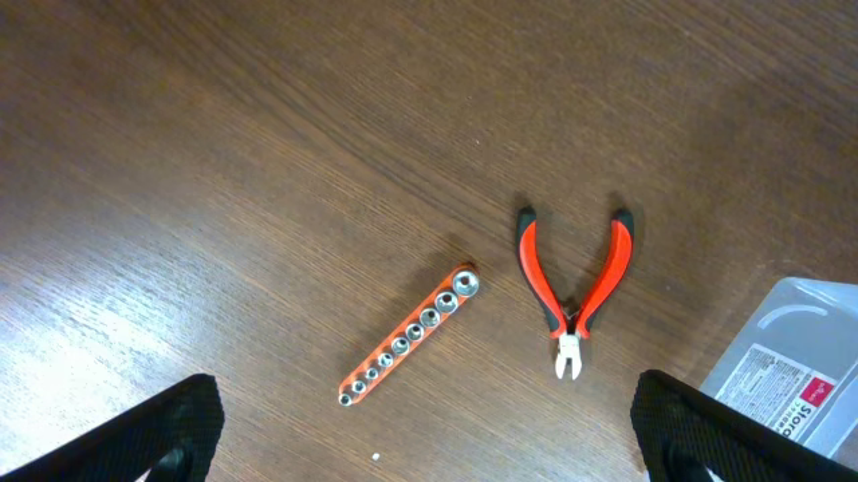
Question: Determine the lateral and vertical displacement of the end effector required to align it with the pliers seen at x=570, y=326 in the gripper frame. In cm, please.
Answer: 8.9 centimetres to the right, 9.6 centimetres down

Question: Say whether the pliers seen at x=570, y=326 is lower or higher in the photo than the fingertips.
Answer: Higher

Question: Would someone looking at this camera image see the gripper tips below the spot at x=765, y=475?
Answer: No

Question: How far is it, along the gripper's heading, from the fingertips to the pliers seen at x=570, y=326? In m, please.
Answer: About 0.152 metres

